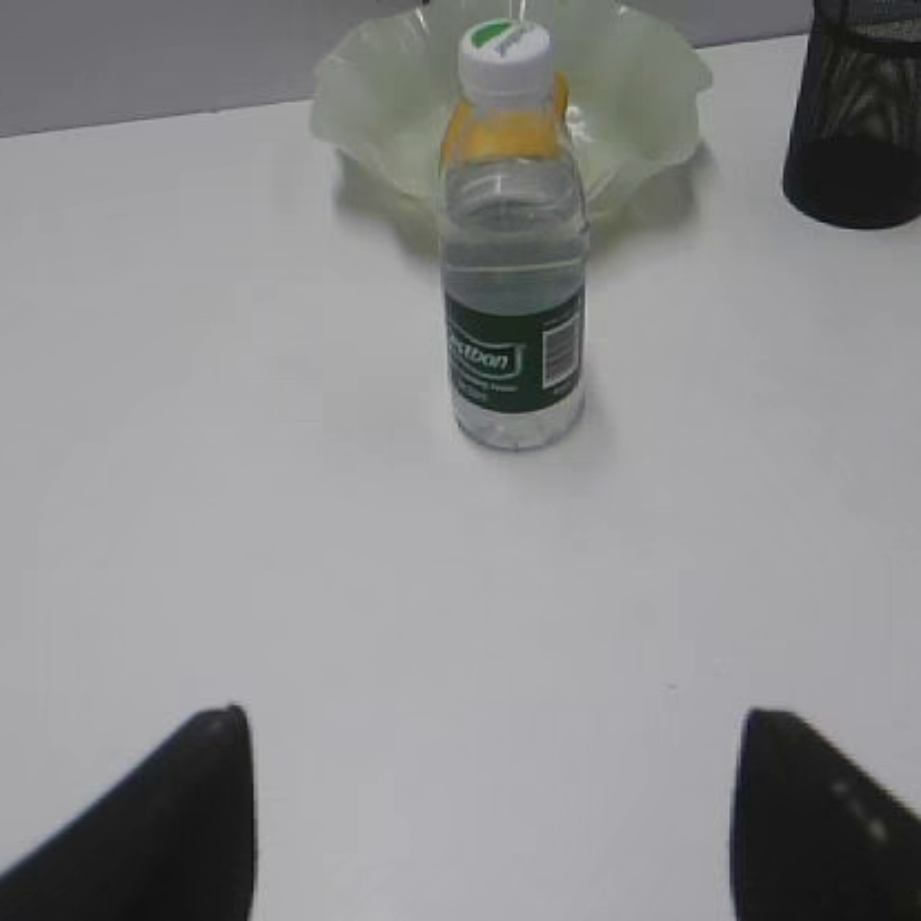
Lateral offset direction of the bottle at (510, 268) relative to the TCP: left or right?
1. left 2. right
2
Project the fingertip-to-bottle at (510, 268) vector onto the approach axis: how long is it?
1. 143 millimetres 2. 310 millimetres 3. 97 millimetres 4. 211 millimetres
2
